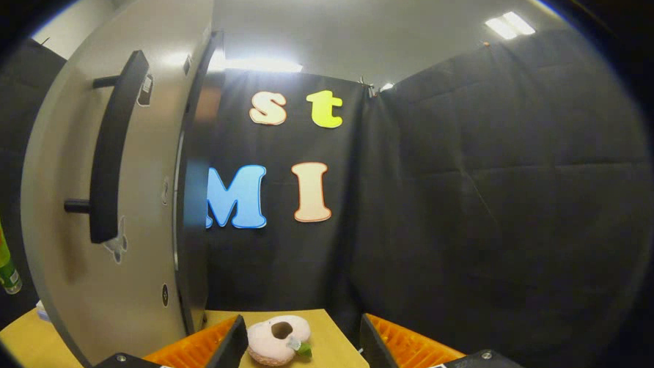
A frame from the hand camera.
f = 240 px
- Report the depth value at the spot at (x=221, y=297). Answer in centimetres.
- The camera is 64.7 cm from the spot at (x=221, y=297).
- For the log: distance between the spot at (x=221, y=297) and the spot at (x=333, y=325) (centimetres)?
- Approximately 39.2 cm.
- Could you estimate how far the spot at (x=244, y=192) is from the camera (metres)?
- I'd say 0.824 m.
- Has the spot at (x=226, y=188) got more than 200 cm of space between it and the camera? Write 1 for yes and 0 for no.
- 0
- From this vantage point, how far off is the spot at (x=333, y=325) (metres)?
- Looks like 0.602 m.
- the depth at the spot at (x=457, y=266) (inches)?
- Looks like 24.0 in.
